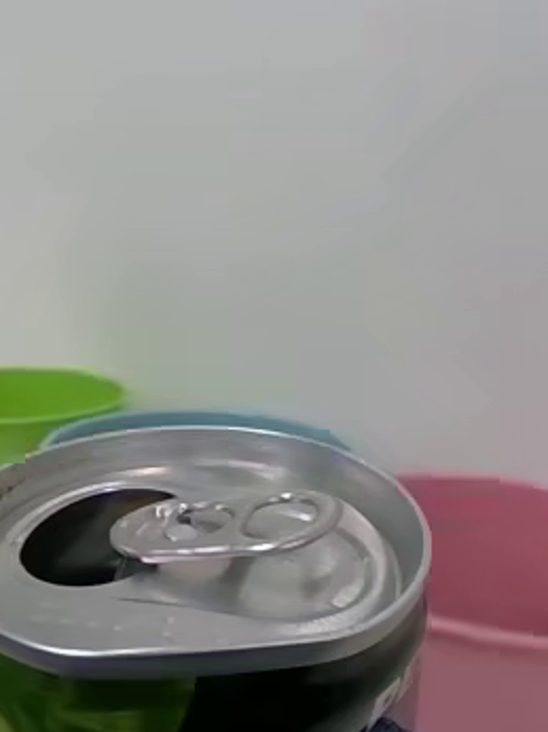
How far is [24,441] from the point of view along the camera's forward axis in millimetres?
463

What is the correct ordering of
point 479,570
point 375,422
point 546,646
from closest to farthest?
point 546,646 → point 479,570 → point 375,422

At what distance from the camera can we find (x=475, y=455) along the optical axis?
17.44 inches

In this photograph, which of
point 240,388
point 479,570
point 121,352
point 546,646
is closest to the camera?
point 546,646

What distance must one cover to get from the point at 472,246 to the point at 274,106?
14.5 centimetres

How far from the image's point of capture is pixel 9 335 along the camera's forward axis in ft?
2.222

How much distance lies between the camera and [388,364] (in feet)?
1.535

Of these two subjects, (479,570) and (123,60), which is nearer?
(479,570)

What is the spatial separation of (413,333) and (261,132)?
0.150m

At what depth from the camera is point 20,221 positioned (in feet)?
2.130

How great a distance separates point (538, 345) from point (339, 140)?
15.4 cm

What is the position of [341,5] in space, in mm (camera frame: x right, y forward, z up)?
(34, 462, 186)

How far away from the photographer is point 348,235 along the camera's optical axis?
1.556 ft

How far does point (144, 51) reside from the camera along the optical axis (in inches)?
21.56

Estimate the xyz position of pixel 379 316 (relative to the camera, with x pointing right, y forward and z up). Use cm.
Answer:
(5.6, 46.7, 2.6)

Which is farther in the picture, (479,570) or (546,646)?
(479,570)

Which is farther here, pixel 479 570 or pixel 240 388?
pixel 240 388

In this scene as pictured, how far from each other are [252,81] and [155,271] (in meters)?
0.137

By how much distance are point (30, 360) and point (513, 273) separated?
0.395m

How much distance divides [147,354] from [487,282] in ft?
0.810

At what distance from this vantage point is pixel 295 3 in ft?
1.570

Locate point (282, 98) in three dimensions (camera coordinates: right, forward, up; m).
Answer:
(0.003, 0.490, 0.148)

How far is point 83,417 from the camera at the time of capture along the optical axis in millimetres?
484
